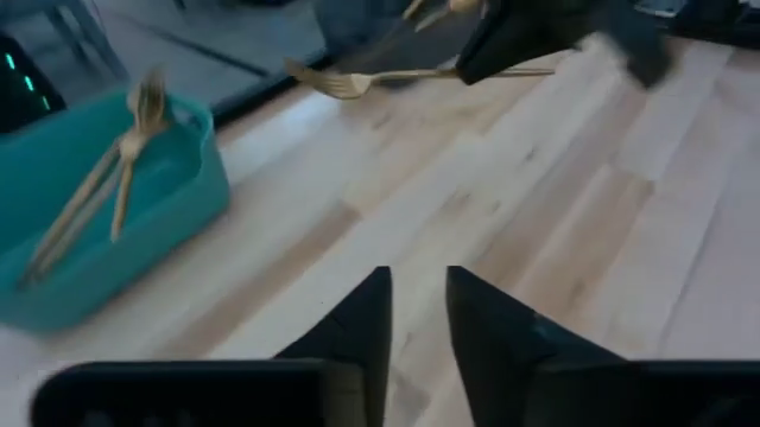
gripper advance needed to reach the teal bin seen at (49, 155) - 9.1in
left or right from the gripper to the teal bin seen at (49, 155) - left
